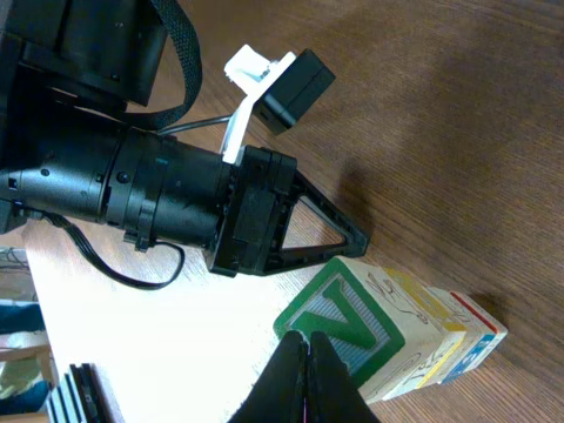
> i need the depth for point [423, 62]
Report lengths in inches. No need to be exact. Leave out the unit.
11
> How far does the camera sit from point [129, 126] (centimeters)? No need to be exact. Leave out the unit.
20
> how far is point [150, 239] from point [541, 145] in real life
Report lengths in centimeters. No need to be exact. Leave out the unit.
23
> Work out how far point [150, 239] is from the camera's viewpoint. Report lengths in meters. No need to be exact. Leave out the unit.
0.21
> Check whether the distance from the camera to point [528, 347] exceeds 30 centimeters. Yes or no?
no
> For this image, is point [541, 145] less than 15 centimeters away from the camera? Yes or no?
no
